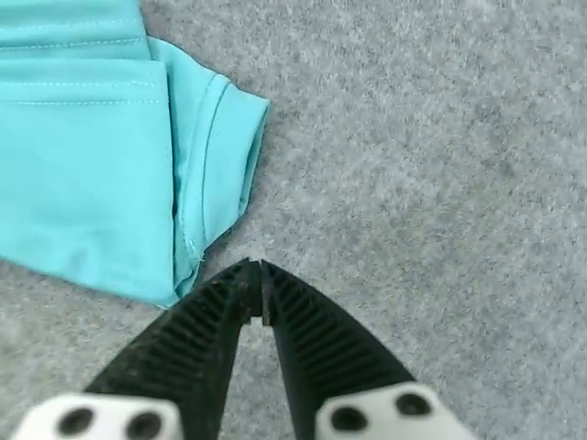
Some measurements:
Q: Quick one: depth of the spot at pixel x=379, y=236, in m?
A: 0.219 m
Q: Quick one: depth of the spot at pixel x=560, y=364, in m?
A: 0.255 m
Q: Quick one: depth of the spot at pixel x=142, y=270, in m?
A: 0.189 m
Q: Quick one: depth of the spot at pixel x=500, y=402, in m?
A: 0.249 m
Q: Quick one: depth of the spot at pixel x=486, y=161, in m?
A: 0.224 m
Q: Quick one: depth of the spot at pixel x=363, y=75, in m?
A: 0.205 m
